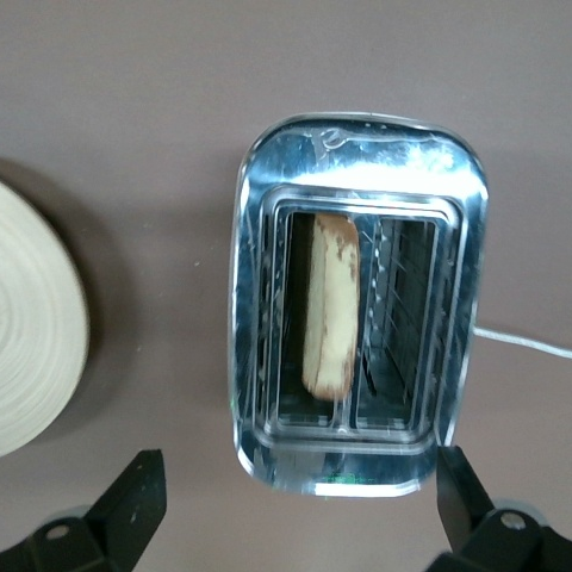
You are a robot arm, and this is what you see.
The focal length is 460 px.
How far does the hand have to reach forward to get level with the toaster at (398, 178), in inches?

about 5 inches

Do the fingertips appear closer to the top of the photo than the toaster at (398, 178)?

no

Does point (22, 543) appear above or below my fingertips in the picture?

below

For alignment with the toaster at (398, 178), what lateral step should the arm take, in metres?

right: 0.05 metres

